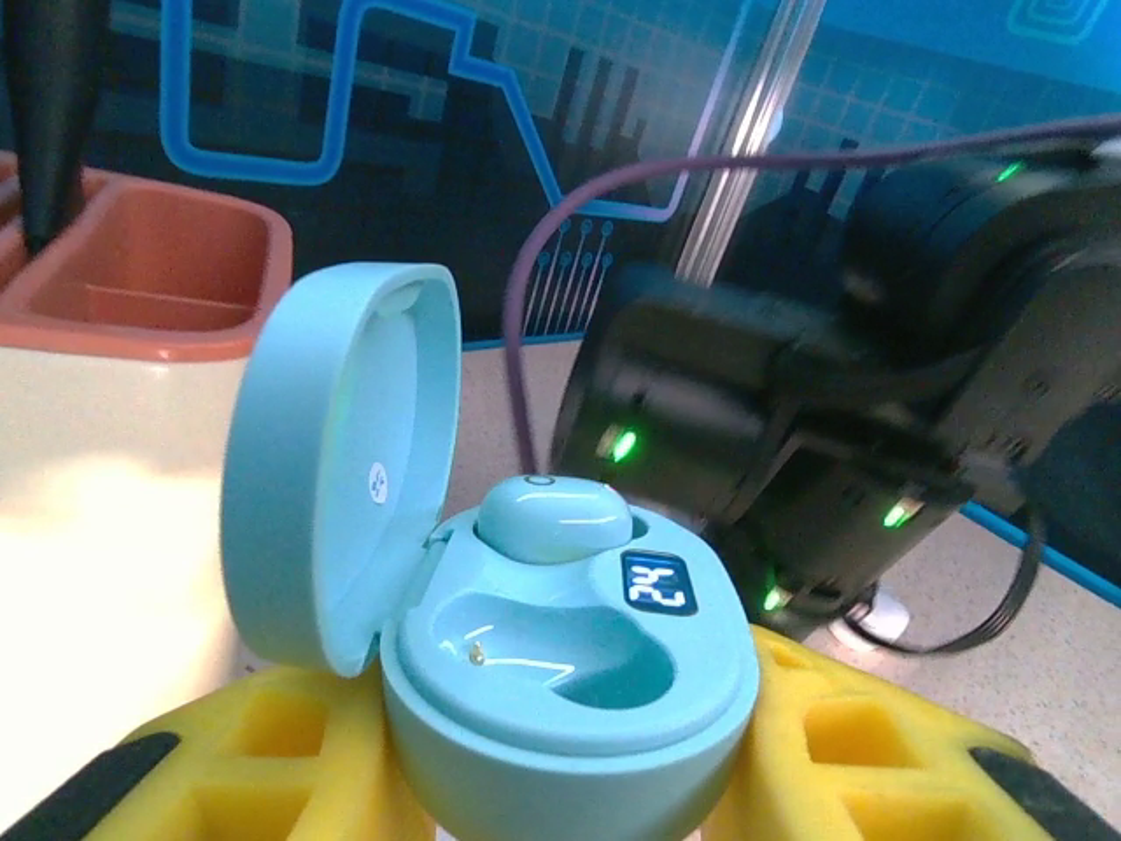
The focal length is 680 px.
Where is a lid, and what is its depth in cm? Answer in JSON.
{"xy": [359, 500], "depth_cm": 7.7}
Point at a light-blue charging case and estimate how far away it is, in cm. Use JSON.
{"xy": [500, 708], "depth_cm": 5.6}
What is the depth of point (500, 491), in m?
0.086
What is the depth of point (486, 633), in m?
0.071
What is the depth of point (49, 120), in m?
0.181
